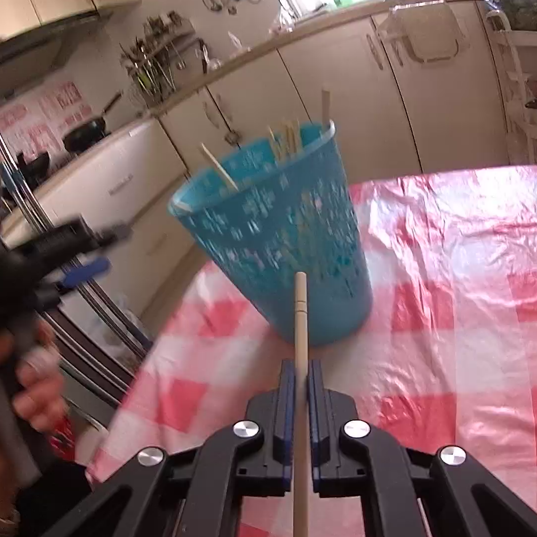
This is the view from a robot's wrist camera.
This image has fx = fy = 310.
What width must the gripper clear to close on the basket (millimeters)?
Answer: 105 millimeters
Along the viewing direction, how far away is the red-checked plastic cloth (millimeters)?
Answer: 190 millimeters
